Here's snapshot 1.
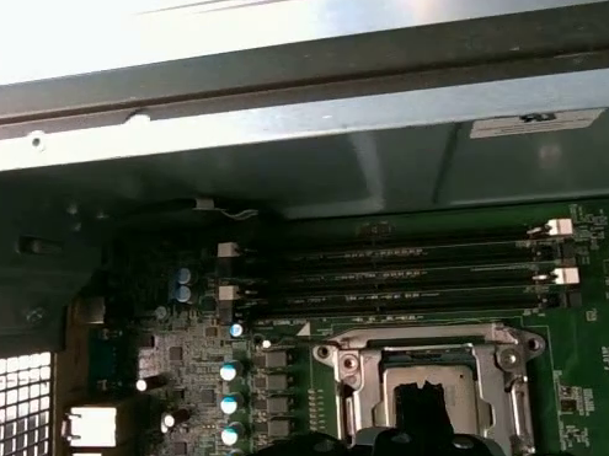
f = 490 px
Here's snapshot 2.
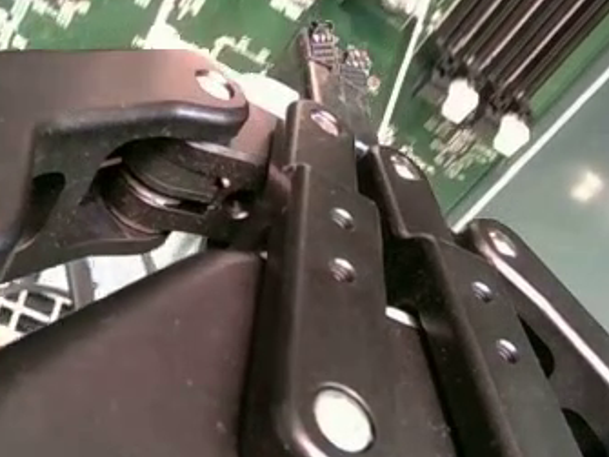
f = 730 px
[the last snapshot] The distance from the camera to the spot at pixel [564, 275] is 19 cm.
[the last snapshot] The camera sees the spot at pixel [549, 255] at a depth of 20 cm.
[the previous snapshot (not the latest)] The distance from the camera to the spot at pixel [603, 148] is 15 cm.
